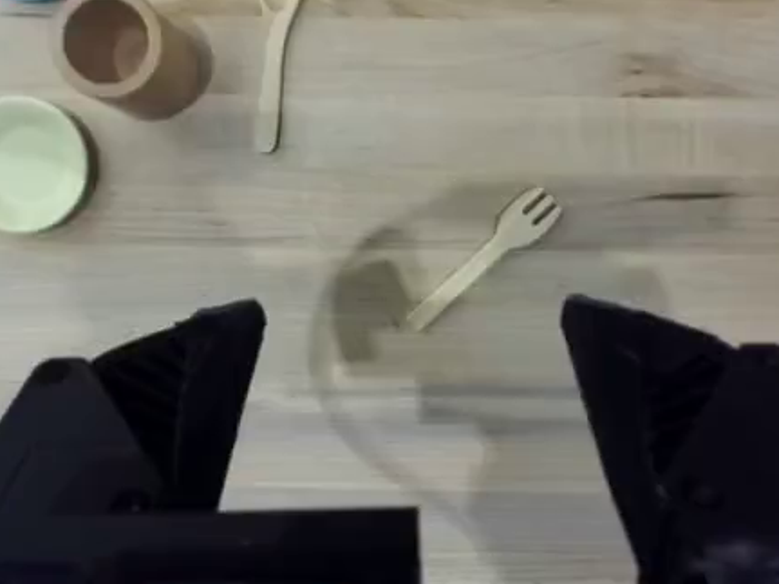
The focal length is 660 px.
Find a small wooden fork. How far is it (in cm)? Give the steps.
Location: (481, 259)
Edge pixels: (409, 311), (554, 197)
Apparent size = sqrt((554 - 409)**2 + (311 - 197)**2) = 184 px
Physical size ~ 10.9 cm
Depth = focal length * physical size / apparent size = 660 * 10.9 / 184 = 39.1 cm
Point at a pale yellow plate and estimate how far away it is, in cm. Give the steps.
Location: (22, 163)
Edge pixels: (24, 96), (24, 232)
Apparent size = 232 - 96 = 136 px
Physical size ~ 7.9 cm
Depth = focal length * physical size / apparent size = 660 * 7.9 / 136 = 38.3 cm
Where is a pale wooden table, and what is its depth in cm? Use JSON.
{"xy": [761, 113], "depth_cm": 39.0}
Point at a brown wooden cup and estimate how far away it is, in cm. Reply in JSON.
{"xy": [122, 49], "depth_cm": 36.9}
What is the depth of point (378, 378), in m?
0.398
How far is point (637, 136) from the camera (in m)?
0.391
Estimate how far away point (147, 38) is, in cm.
37.3
